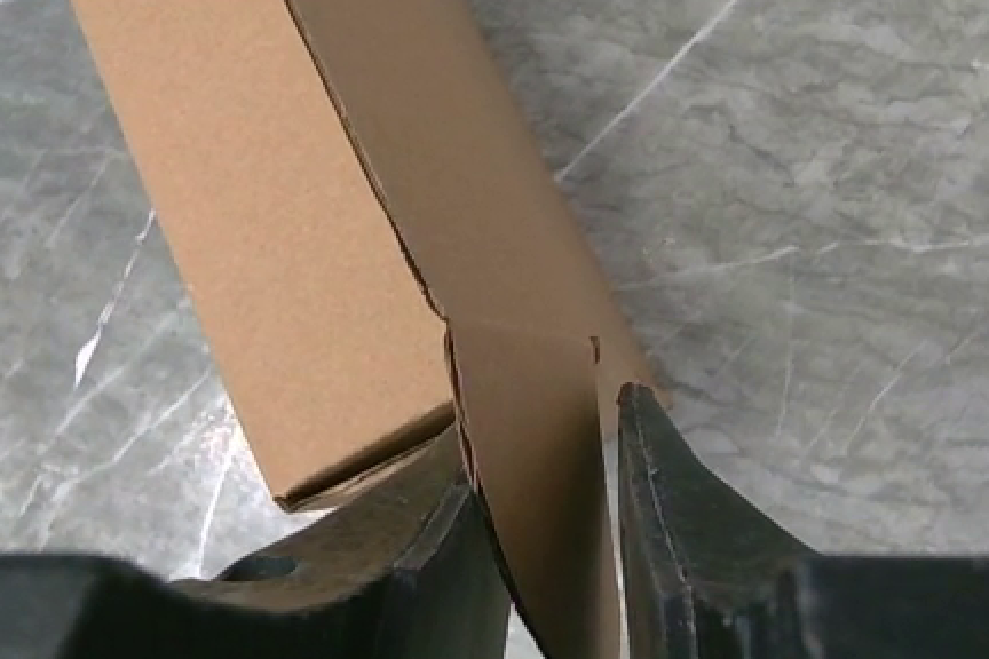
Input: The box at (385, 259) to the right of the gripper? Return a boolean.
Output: false
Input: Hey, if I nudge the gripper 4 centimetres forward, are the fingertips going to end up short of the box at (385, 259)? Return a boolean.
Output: false
